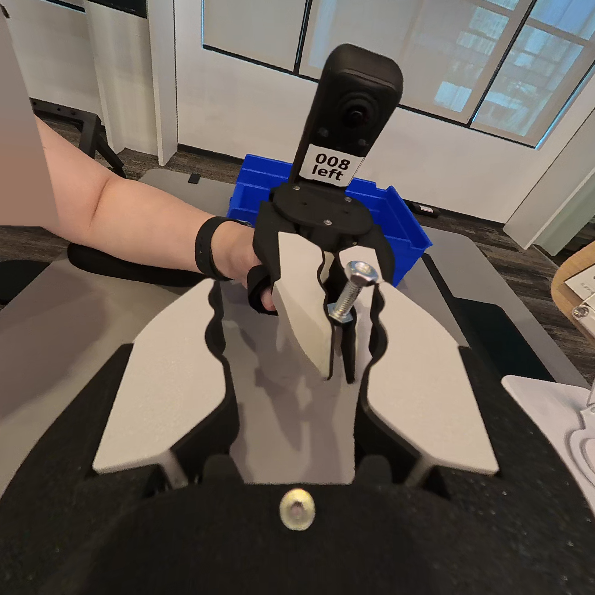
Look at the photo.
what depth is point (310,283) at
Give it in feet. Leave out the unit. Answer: 0.5
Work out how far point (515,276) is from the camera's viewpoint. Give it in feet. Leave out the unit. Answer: 7.9
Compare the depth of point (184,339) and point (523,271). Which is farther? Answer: point (523,271)
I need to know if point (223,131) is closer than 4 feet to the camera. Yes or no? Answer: No.
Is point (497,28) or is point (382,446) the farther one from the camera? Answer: point (497,28)
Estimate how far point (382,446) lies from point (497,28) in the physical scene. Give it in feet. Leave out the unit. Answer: 10.8
